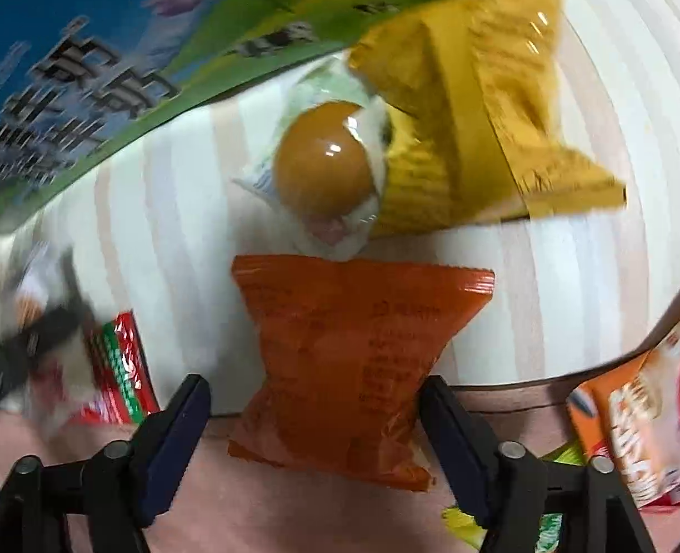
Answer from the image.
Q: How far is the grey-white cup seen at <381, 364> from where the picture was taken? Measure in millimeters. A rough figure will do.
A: grey-white cup not found
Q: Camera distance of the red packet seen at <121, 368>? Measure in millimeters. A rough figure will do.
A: 156 millimeters
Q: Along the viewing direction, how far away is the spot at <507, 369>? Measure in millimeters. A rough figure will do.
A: 114 millimeters
